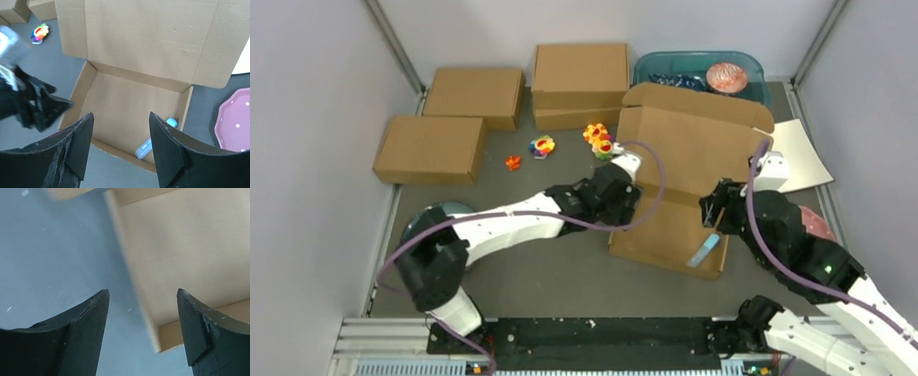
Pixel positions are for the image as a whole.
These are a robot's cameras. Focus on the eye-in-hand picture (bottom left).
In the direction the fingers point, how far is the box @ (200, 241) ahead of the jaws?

10.4 cm

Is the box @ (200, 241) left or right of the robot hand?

right

